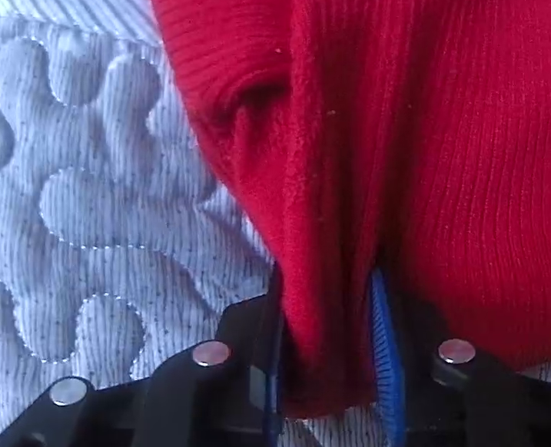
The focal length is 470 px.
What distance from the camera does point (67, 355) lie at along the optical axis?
10.4 cm

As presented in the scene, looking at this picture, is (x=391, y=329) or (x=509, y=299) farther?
(x=509, y=299)

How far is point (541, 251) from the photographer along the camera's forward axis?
0.12 metres

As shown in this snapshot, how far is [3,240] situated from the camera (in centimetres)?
10.4

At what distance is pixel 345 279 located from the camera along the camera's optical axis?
11.0 cm

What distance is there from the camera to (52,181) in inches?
4.26

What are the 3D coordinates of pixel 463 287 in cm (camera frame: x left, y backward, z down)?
(-4.8, -11.6, 1.8)

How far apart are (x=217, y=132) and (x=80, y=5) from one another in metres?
0.06

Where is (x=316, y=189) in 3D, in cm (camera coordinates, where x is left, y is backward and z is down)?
(-0.9, -10.4, -0.8)

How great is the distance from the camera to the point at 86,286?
0.11 m

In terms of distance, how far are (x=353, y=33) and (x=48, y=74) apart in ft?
0.27

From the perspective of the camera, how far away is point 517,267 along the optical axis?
11.6 centimetres

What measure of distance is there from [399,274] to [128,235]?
0.219ft

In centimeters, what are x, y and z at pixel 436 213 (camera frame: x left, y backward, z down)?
(-4.1, -11.7, -0.2)

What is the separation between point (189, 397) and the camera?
7.3cm

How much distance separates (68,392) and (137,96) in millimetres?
76

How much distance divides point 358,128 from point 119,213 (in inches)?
2.45

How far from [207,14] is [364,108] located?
0.154ft

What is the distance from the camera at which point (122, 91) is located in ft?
0.38

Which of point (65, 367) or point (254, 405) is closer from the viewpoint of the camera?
point (254, 405)

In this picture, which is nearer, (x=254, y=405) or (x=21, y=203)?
(x=254, y=405)
